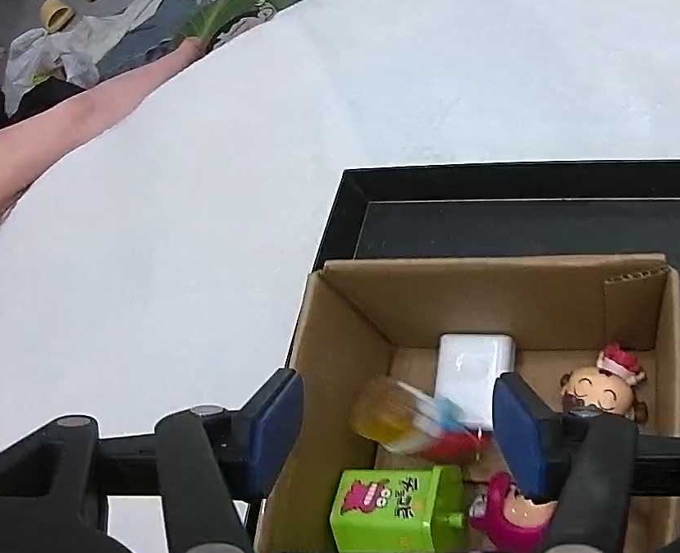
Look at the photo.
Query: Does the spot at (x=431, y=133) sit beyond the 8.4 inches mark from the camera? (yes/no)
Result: yes
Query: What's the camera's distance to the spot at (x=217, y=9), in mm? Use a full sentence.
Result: Relative to the camera, the spot at (x=217, y=9) sits at a depth of 1355 millimetres.
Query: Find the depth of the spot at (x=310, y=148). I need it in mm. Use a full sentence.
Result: The spot at (x=310, y=148) lies at roughly 443 millimetres from the camera.
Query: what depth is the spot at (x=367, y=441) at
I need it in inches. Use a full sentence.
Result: The estimated depth of the spot at (x=367, y=441) from the camera is 11.9 inches.
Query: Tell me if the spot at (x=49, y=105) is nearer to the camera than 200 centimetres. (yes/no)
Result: yes
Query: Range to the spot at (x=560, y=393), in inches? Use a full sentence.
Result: In this image, the depth of the spot at (x=560, y=393) is roughly 11.1 inches.
